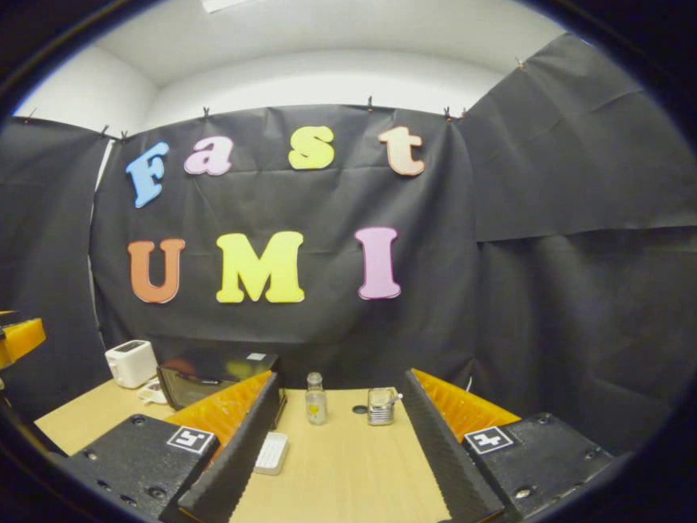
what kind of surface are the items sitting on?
They're on a light wood-coloured tabletop.
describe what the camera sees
A fisheye view past two gripper fingers shows a table with a few small items and a dark box-like object, in front of black sheeting with colourful letters on it.
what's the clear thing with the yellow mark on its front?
It looks like a small clear bottle or jar.
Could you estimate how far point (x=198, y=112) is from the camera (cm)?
95.9 centimetres
